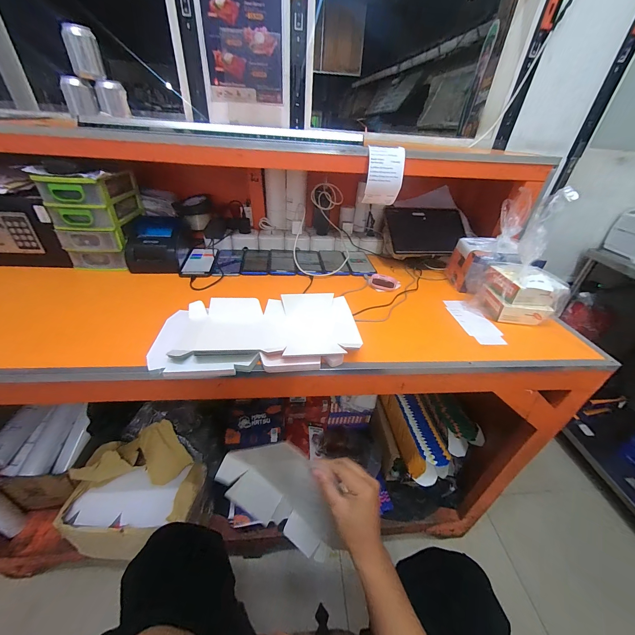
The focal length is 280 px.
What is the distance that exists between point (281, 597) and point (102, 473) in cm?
72.3

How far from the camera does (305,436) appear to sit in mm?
1082

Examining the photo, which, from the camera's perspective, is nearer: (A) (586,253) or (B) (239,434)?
(B) (239,434)

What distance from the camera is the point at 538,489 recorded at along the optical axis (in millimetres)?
1390

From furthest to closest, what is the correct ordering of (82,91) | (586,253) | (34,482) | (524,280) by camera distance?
(586,253) > (34,482) > (82,91) > (524,280)

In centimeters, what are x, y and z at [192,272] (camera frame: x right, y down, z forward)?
(-33.5, -12.0, 74.1)

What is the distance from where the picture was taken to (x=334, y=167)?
26.08 inches

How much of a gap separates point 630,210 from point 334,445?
1549 mm

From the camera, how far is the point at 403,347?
552mm

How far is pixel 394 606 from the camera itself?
30.5 cm

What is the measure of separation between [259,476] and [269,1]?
1.11 meters

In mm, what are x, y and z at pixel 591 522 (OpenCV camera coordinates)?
(1214, 907, 1222)

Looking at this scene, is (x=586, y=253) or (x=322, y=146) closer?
(x=322, y=146)

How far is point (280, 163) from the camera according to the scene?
67.0 centimetres

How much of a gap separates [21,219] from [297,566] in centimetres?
134.2

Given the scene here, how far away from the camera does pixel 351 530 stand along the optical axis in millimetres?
331

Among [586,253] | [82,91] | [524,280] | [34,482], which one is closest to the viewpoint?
[524,280]

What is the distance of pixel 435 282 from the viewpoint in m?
0.79

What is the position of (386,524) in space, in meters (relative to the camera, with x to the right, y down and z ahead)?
(0.236, 0.709, 0.944)

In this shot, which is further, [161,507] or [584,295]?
[584,295]

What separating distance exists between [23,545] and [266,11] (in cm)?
169.3

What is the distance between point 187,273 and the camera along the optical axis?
731mm

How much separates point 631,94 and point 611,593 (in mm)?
2168
